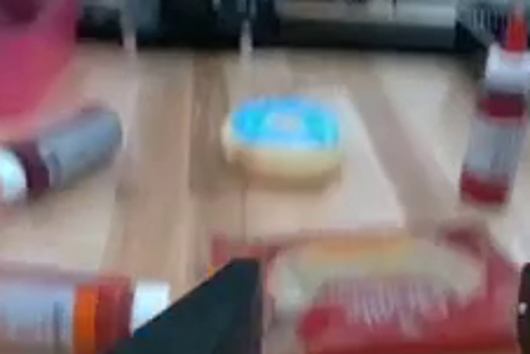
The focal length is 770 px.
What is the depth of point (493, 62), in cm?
46.6
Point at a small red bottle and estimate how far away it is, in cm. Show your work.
Location: (495, 139)
Opposite edges: (483, 203), (522, 17)
Size in the image = √((522 − 483)² + (203 − 17)²) = 190 px
Real size ≈ 11.9 cm
Distance = focal length × real size / size in the image = 770 × 11.9 / 190 = 48.2 cm
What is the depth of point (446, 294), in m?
0.372
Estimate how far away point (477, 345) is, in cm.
34.7
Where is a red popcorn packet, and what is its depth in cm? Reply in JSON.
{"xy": [381, 296], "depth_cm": 36.3}
